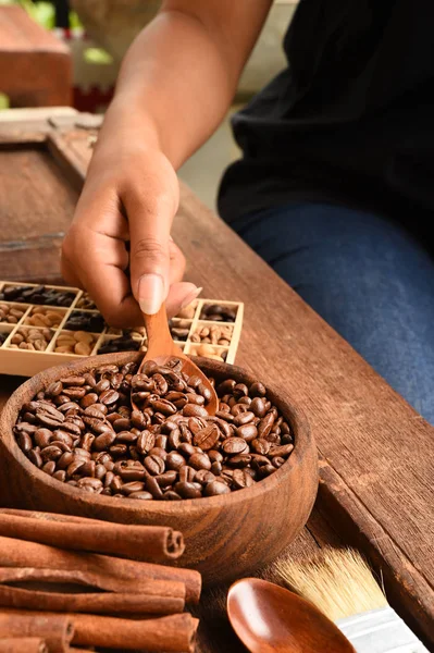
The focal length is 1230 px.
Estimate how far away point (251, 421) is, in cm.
56.9
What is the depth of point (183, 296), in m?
0.695
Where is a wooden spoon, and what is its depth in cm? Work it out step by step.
Location: (281, 620)
Edge pixels: (227, 599), (355, 651)
Apparent span = √((355 - 227)² + (651 - 599)²) = 138 px
Actual span ≈ 5.8 cm
Distance = focal length · actual span / apparent span = 1230 · 5.8 / 138 = 51.7 cm
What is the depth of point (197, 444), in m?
0.554
